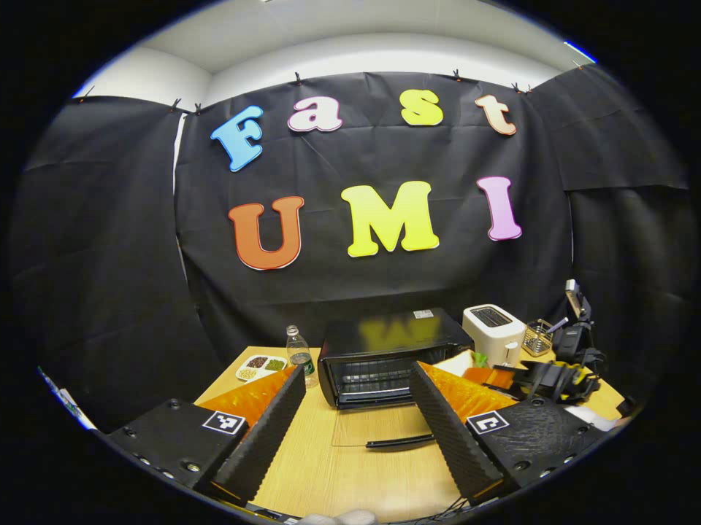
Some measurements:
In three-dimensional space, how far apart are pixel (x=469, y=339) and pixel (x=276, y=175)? It comes to 32.7 in.
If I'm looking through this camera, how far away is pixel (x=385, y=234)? That's 31.1 in.
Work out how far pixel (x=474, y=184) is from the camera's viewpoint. Pixel (x=474, y=184) sits about 29.5 in away.
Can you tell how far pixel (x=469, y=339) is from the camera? Depth: 15.2 in.
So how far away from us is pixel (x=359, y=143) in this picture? Close to 29.7 in.
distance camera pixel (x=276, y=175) Approximately 30.4 in.
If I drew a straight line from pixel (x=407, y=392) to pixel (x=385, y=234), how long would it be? Roughly 22.3 in.
